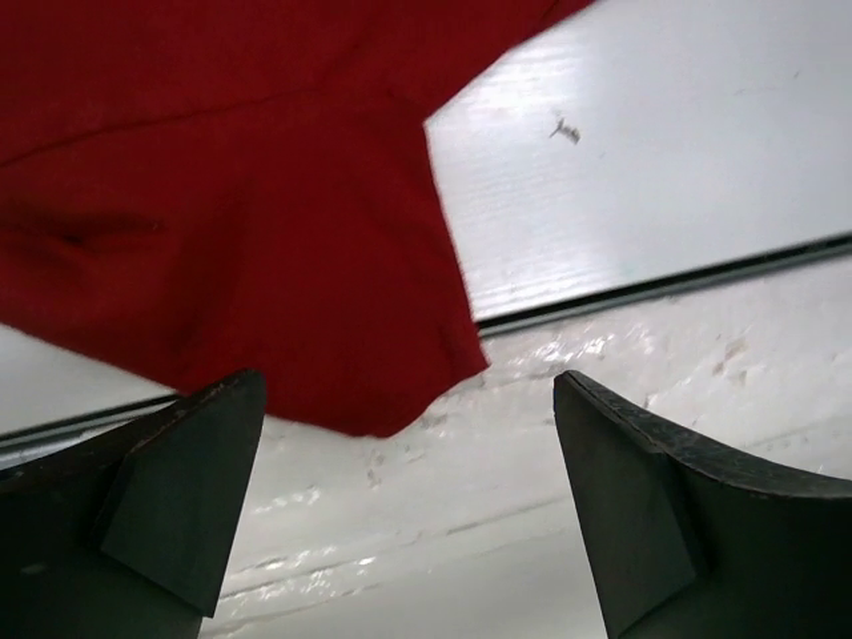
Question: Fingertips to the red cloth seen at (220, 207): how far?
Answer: 95 mm.

